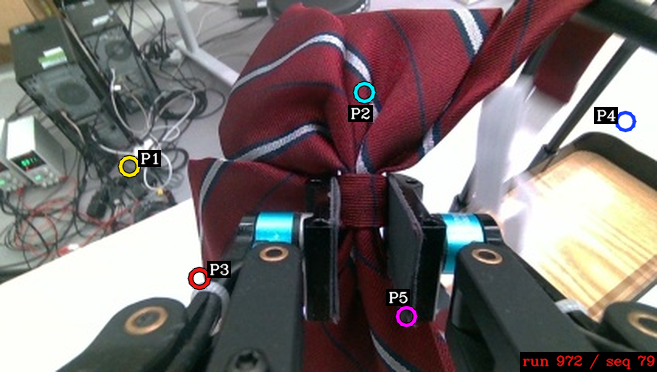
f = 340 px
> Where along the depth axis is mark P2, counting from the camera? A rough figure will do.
It's roughly 9 cm from the lens.
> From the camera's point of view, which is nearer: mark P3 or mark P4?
Pretty sure it's mark P3.
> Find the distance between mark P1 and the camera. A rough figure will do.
117 cm.
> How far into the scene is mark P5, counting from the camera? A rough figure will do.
Depth: 8 cm.
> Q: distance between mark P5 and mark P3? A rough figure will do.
The distance is about 20 cm.
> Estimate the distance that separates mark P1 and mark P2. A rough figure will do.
About 129 cm.
